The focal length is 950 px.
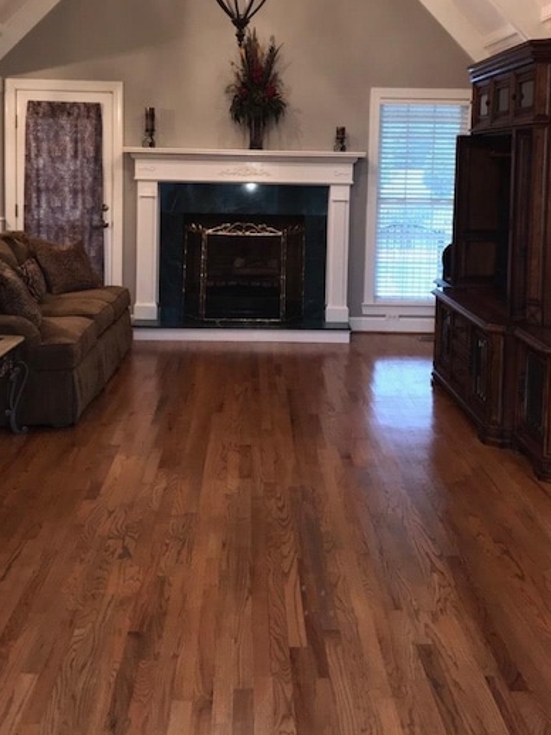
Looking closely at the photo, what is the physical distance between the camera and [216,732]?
2785mm

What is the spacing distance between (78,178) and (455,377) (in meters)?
4.11

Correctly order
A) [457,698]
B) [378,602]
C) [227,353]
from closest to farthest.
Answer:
[457,698], [378,602], [227,353]

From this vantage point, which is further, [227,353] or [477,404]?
[227,353]

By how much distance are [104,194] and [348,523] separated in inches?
208

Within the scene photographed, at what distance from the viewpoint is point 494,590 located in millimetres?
3728

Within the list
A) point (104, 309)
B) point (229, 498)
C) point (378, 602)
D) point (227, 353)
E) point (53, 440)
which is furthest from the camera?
point (227, 353)

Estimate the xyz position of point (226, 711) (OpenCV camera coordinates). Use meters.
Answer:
(-0.14, 1.00, 2.89)

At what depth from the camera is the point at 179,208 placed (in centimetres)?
852

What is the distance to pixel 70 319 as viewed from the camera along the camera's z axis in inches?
242

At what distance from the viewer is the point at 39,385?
560 centimetres

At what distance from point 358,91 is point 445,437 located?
4.10m

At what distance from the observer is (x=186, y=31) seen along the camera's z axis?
8.42 metres

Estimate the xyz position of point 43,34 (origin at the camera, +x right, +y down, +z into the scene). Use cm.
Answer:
(-211, -301, 838)

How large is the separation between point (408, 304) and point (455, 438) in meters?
3.49

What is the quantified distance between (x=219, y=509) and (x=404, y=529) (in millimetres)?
845

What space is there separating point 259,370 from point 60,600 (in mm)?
3986

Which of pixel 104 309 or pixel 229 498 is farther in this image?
pixel 104 309

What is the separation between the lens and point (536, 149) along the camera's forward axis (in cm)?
515

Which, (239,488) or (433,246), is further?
(433,246)

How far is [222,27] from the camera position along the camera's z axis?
8439 mm

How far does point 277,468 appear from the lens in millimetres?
5078

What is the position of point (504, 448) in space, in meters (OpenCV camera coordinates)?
(1.32, 0.46, 5.56)
